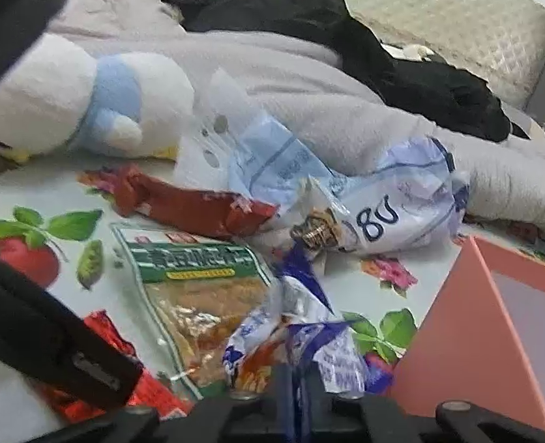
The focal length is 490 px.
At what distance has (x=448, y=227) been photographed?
44.9 cm

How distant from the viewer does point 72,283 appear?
0.284 meters

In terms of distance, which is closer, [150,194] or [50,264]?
[50,264]

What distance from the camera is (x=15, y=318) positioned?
0.330ft

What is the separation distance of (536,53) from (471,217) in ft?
4.877

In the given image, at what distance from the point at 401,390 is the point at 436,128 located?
0.469 m

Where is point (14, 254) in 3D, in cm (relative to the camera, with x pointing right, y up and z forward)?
(-17.1, -1.9, 28.8)

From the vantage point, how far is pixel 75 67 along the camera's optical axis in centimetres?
36.2

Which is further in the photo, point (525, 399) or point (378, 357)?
point (378, 357)

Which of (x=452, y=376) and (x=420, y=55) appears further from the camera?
(x=420, y=55)

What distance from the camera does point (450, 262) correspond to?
0.478 metres

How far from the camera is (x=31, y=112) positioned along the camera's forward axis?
342 millimetres

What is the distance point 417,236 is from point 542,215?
27.7 centimetres

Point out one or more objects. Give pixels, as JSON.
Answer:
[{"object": "grey blanket", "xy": [413, 128]}]

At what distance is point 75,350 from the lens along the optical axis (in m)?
0.117

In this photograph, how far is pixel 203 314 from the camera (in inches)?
11.04

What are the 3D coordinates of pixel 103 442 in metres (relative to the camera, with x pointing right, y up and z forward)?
(-0.029, -0.037, 0.073)

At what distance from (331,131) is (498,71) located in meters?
1.516
